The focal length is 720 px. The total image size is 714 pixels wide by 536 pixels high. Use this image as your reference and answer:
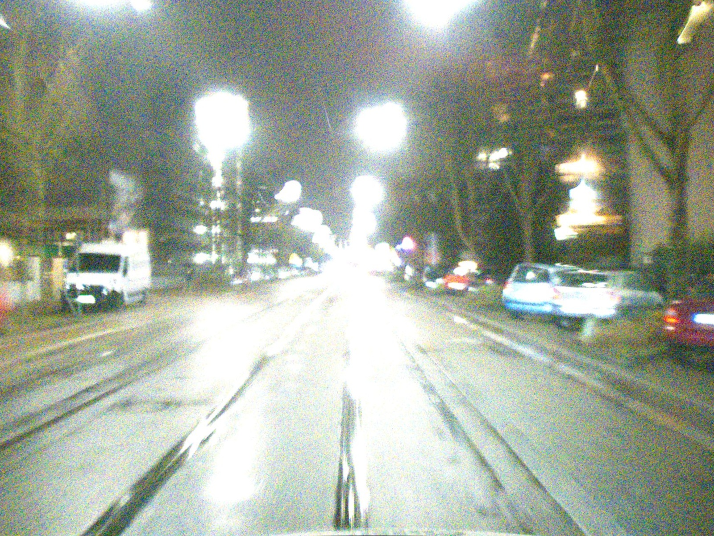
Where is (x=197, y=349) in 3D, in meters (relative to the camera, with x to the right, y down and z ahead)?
(-2.99, 1.46, 13.59)

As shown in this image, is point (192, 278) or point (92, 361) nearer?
point (92, 361)

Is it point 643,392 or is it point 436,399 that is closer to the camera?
point 436,399

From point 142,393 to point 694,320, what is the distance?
25.9 feet

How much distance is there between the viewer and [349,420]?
7.42m

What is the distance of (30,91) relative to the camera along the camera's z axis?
2100cm

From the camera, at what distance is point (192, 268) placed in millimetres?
53052

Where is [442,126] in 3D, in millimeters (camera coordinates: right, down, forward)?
(3210, -5059, 26942)

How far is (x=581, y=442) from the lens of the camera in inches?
256

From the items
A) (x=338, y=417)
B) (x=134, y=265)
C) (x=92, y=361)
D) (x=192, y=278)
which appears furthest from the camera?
(x=192, y=278)

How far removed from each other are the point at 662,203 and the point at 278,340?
83.1ft

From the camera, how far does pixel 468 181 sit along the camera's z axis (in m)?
41.0

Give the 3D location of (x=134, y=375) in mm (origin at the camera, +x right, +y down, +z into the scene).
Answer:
(-3259, 1507, 10647)

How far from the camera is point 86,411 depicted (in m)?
7.91

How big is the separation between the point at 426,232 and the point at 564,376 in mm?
45449

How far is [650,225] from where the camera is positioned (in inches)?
1331

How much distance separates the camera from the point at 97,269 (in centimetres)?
2595

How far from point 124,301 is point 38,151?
6.77 meters

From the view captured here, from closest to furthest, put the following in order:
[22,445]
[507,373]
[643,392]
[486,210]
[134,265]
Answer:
[22,445] < [643,392] < [507,373] < [134,265] < [486,210]

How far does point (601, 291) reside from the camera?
17.3 metres

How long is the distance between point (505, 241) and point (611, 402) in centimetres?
4099

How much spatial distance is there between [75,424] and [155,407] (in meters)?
0.86
